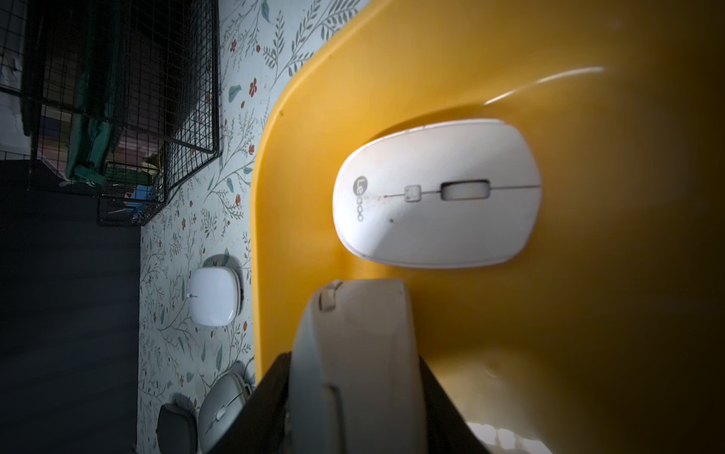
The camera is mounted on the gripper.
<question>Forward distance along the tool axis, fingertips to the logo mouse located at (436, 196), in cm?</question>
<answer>3.2 centimetres</answer>
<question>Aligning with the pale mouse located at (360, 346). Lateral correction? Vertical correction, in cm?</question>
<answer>0.2 centimetres to the right; 2.7 centimetres up</answer>
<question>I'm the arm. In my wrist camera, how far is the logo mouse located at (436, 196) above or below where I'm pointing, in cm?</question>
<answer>5.1 centimetres up</answer>
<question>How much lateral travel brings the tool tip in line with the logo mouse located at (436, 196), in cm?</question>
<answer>3.3 centimetres to the right</answer>
